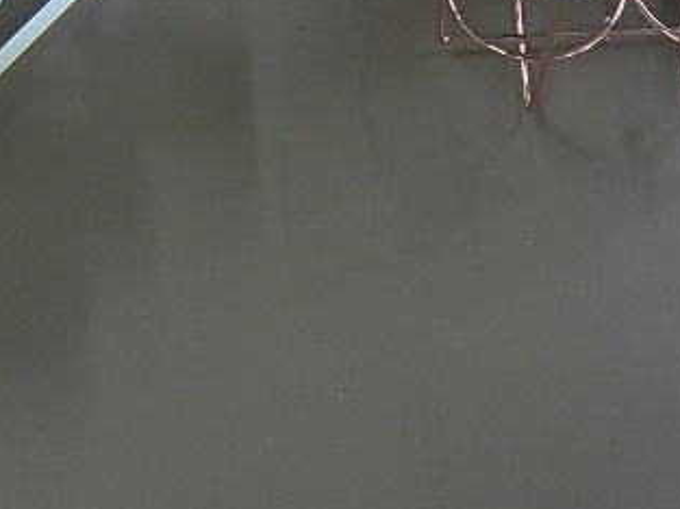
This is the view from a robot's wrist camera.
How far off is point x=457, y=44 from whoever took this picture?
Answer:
The camera is 53.7 centimeters from point x=457, y=44.
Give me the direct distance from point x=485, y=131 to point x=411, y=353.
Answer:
Just about 12.3 centimeters.
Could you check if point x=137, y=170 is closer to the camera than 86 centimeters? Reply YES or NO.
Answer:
YES.
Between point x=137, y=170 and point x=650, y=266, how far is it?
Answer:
roughly 26.4 centimeters
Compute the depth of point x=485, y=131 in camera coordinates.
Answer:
The depth is 52.1 centimeters.
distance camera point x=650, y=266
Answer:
Maybe 49.4 centimeters.
